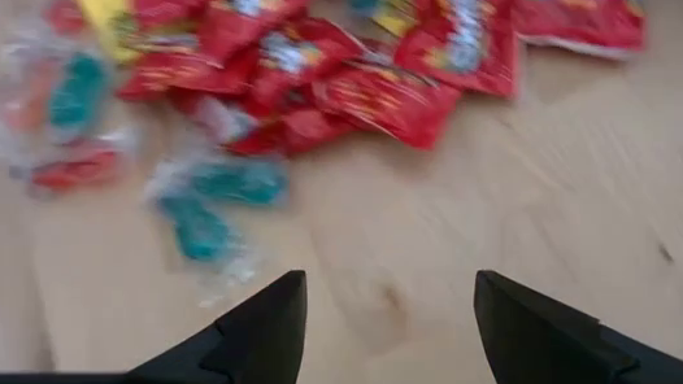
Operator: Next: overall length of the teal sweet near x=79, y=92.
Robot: It's about 5.4 cm long.
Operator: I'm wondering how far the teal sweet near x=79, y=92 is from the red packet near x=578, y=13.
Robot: Looks like 28.0 cm.
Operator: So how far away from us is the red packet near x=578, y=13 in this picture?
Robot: Roughly 22.4 cm from the viewpoint.
